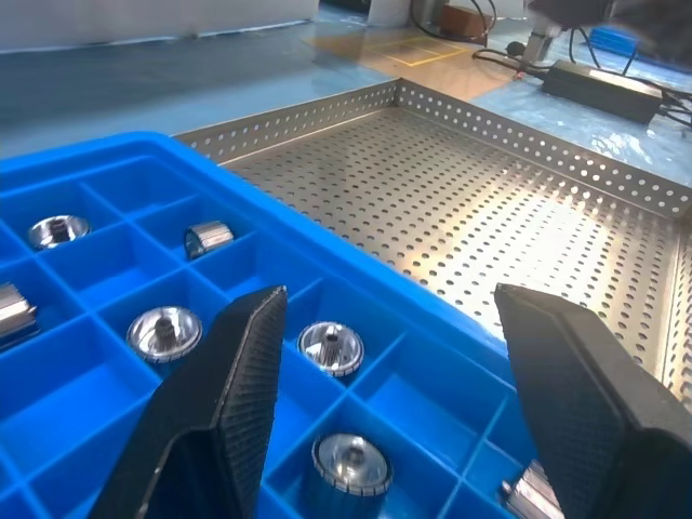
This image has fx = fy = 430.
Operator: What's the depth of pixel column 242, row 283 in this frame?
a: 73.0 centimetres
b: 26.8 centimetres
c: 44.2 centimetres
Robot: b
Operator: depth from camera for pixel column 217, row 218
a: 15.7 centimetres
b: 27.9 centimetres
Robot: b
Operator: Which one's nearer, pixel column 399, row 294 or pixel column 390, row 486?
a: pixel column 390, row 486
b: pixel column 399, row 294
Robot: a
